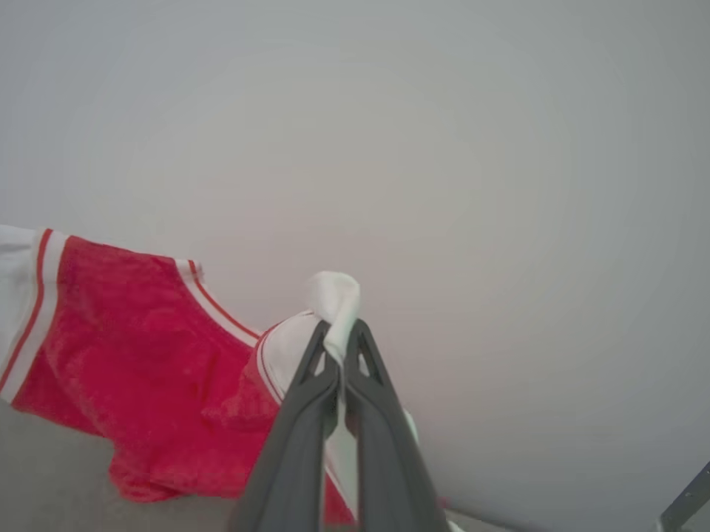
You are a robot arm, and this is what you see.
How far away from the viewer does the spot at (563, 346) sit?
311 millimeters

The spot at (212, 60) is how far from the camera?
303 millimeters

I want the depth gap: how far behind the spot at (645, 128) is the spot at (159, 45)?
77 millimeters

